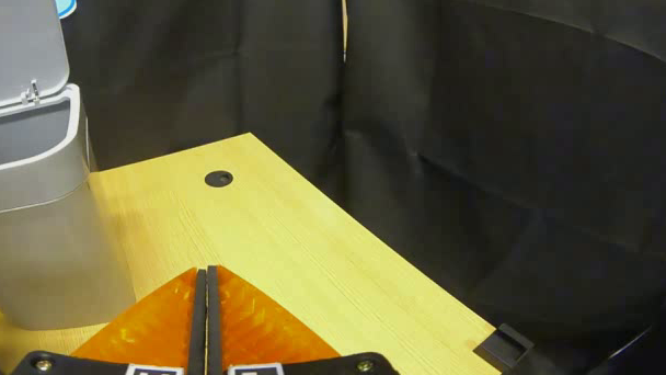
The distance from the camera to the spot at pixel (290, 47) is 26.0 inches.
The wooden desk at pixel (293, 243) is at a depth of 19.7 inches.
From the camera's viewpoint, the farther of the bin at pixel (18, 243) and the spot at pixel (461, 324) is the spot at pixel (461, 324).
